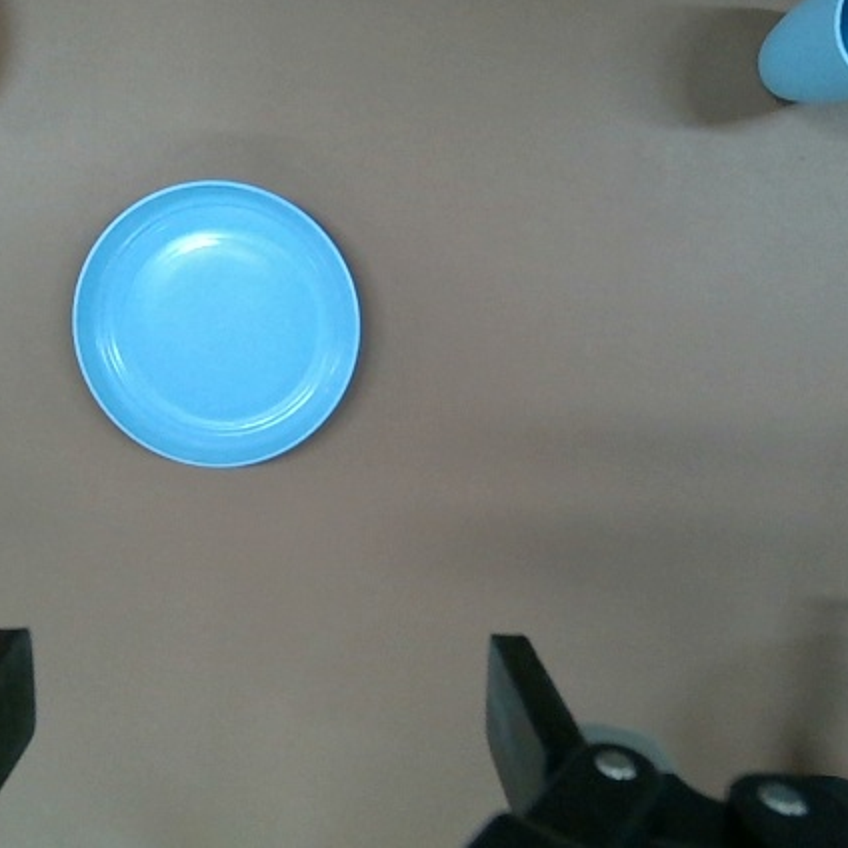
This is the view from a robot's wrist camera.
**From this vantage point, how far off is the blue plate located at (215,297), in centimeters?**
The blue plate located at (215,297) sits about 55.2 cm away.

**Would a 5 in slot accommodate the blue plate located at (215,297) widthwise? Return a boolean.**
False

